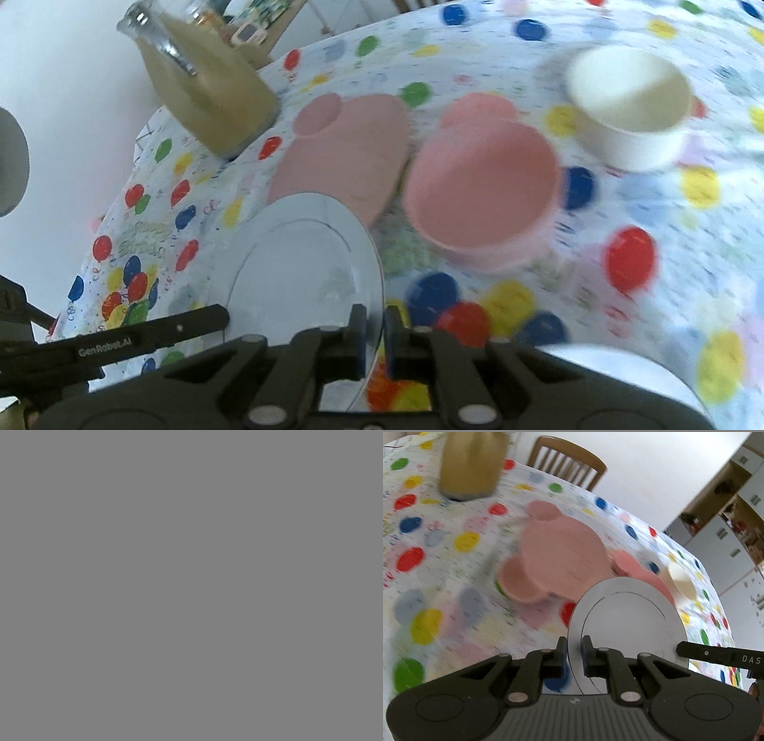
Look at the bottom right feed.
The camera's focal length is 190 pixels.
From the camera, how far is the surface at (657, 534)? roughly 62.9 cm
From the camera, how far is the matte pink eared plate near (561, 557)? roughly 34.2 cm
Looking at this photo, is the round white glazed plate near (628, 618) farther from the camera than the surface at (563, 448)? no
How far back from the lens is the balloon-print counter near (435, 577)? roughly 20.5 cm
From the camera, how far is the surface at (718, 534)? roughly 199.7 cm
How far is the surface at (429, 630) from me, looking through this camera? roughly 16.9 cm
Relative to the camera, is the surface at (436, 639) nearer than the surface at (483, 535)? yes
